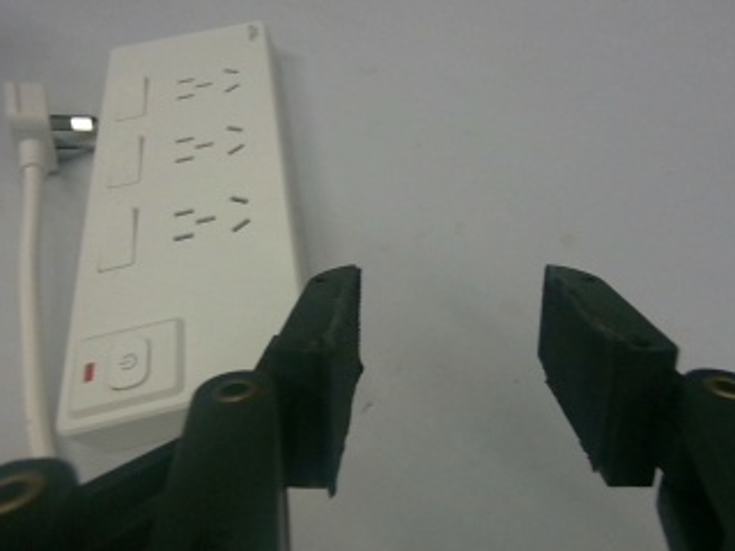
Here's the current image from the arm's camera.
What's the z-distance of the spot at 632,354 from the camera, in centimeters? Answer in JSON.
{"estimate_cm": 7.0}
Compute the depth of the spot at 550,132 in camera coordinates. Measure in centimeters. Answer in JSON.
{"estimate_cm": 25.1}
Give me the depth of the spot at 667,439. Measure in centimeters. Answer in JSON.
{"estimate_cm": 7.0}
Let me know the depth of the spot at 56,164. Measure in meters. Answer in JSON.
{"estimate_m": 0.266}
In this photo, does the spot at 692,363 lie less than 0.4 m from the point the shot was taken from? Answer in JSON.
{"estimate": true}
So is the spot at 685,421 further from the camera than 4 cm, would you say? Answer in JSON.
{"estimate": true}
